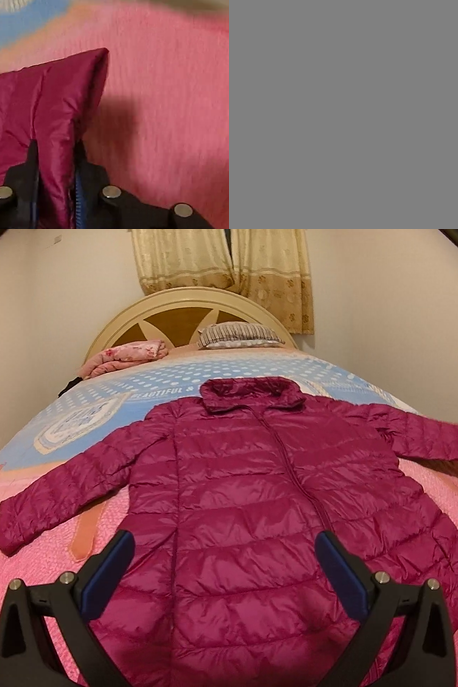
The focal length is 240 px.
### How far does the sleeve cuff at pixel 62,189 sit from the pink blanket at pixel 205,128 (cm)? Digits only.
13.0

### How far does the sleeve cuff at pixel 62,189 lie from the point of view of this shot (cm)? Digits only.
9.0

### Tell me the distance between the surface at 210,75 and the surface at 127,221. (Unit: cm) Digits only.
17.4

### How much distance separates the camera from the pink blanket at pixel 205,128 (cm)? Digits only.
18.0

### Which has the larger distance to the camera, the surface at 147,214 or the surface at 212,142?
surface at 212,142

